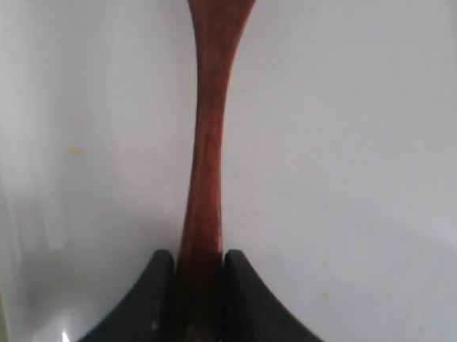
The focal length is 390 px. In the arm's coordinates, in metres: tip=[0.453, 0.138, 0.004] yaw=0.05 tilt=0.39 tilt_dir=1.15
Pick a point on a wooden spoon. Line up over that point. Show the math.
Wooden spoon: at (218, 19)
Going straight down, the gripper lands at: (198, 279)
Gap right in the image ≈ 0.004 m
Gap up in the image ≈ 0.076 m
Image right, in the arm's axes = (cos(yaw), sin(yaw)) = (cos(0.05), sin(0.05)) = (0.999, 0.050)
Image up, in the arm's axes = (-sin(yaw), cos(yaw)) = (-0.050, 0.999)
Move = gap right · image right + gap up · image up = 0.004 · (0.999, 0.050) + 0.076 · (-0.050, 0.999) = (0.000, 0.076) m
Target = tip + move = (0.453, 0.138) + (0.000, 0.076) = (0.453, 0.214) m
Distance to move = √(0.000² + 0.076²) = 0.076 m
Lined up already (within 0.02 m)? 0.076 ≥ 0.02, so no
